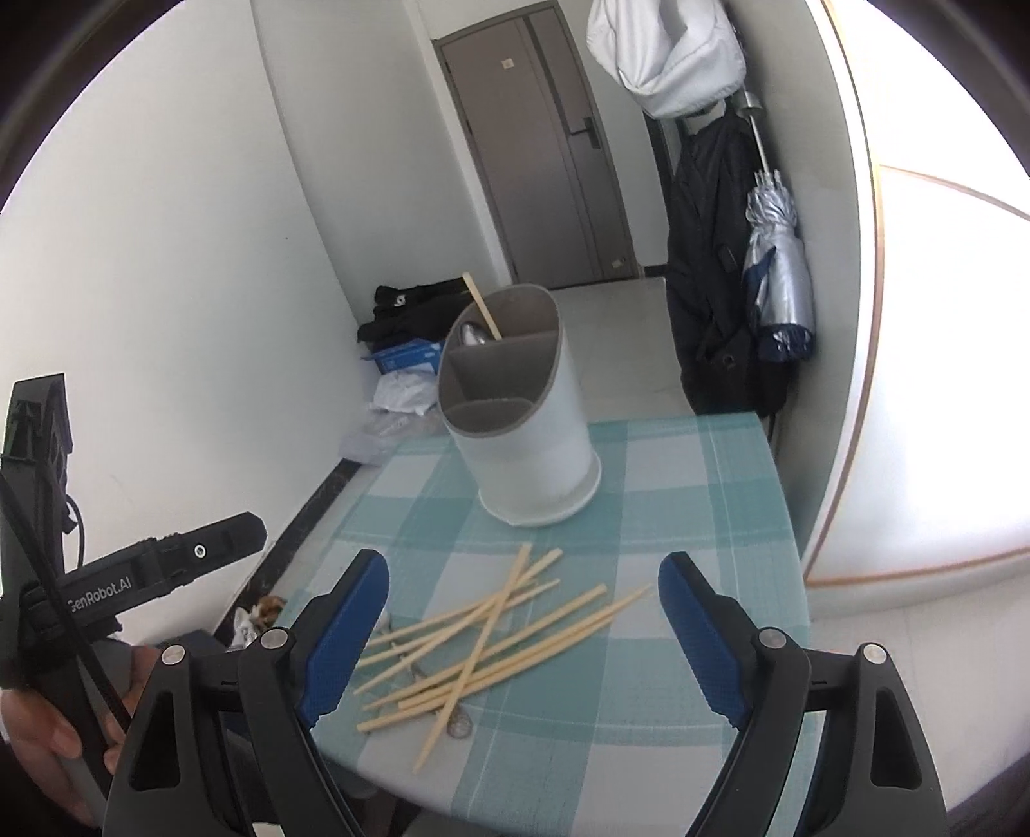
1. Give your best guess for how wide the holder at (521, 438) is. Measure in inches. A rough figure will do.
~4 inches
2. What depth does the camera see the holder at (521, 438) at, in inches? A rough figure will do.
~11 inches
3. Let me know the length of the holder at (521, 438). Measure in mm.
~202 millimetres
